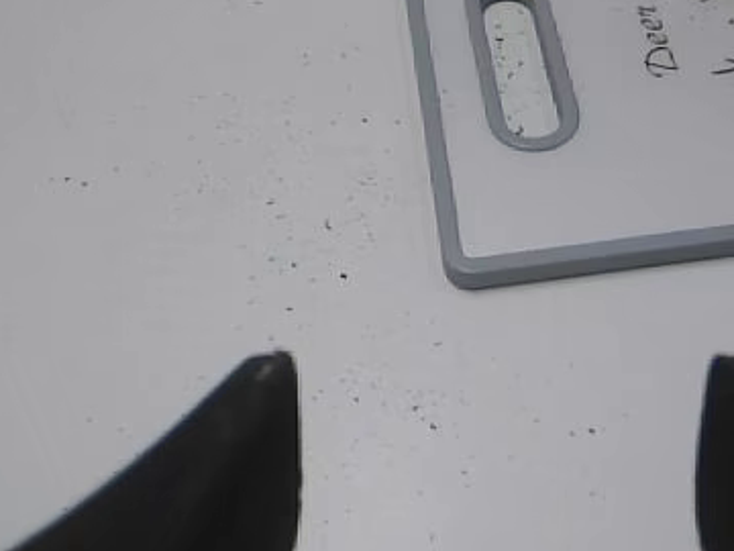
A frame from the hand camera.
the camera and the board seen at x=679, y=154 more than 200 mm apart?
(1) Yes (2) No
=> (1)
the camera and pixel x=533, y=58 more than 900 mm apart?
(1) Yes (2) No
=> (2)
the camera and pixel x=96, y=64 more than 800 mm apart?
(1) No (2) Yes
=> (1)
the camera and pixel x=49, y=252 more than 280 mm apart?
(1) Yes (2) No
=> (1)
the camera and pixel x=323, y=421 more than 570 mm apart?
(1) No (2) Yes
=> (1)
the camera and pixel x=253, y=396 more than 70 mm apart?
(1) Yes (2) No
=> (1)
